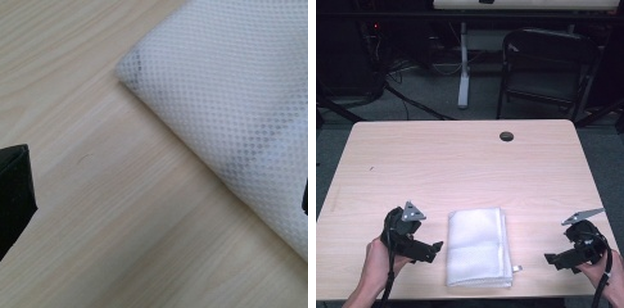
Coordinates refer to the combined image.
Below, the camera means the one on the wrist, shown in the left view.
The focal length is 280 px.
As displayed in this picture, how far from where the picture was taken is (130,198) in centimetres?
18.1

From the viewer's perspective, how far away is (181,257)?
17.0 centimetres

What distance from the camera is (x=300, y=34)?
7.76 inches

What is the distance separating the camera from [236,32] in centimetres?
20.1

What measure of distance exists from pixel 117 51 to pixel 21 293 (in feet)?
0.586

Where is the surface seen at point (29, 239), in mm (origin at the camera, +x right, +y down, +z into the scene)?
(-77, 53, 171)

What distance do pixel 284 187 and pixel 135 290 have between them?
4.15 inches

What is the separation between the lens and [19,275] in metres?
0.164

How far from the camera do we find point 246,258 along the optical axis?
0.555ft

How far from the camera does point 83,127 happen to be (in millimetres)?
197

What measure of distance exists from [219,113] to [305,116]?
0.169 ft

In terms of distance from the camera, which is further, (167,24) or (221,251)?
(167,24)

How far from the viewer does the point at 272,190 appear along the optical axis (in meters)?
0.163

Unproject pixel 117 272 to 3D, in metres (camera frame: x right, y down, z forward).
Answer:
(-0.022, 0.071, 0.166)

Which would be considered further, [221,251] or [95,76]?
[95,76]

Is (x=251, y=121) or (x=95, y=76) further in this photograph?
(x=95, y=76)

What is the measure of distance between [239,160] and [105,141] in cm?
8.9
